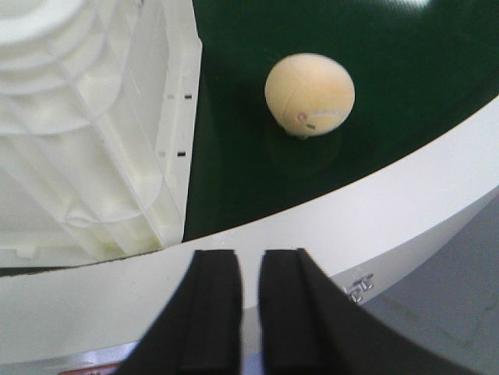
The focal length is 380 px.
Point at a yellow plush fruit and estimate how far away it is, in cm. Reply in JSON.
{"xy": [309, 89], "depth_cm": 33.4}
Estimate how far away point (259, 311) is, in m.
0.091
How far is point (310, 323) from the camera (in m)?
0.079
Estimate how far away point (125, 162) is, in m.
0.224
